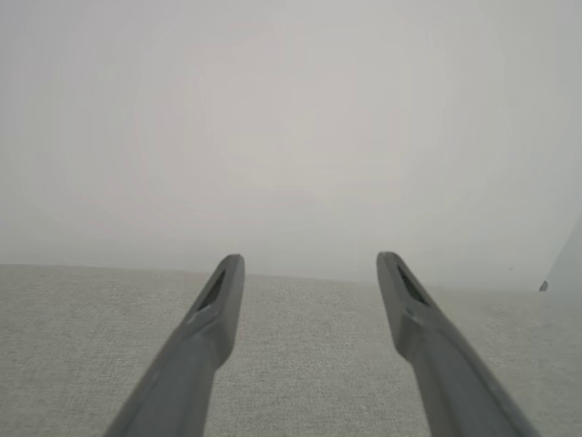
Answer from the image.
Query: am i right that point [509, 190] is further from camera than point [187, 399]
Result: yes
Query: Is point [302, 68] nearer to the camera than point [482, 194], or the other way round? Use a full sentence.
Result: Between point [482, 194] and point [302, 68], the lens is nearest to point [302, 68].
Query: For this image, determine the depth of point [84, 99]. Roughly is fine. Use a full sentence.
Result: In this image, the depth of point [84, 99] is roughly 0.41 metres.
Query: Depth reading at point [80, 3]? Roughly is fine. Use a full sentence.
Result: Looking through the camera, point [80, 3] is about 0.36 metres away.
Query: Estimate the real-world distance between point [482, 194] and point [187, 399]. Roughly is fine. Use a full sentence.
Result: The 3D distance between point [482, 194] and point [187, 399] comes to 0.61 metres.
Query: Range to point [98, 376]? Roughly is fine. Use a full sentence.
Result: Seen from the camera, point [98, 376] lies at a depth of 0.24 metres.
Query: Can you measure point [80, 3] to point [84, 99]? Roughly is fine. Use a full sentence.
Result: Measured in 3D, the distance from point [80, 3] to point [84, 99] is 0.10 metres.
